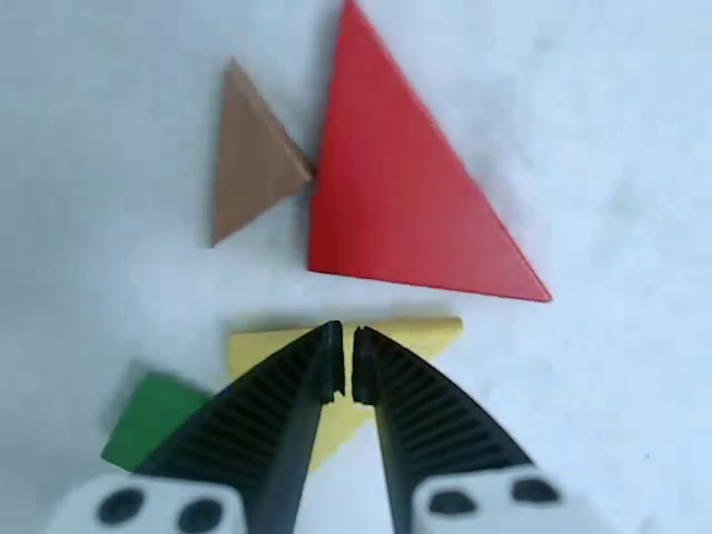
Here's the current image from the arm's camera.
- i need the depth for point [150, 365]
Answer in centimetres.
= 15.4
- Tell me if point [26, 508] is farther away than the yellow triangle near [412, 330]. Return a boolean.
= true
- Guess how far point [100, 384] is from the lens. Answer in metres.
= 0.158
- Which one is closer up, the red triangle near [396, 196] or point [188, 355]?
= red triangle near [396, 196]
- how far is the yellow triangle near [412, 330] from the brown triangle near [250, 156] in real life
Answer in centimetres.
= 6.2
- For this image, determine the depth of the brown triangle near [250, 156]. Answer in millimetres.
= 121
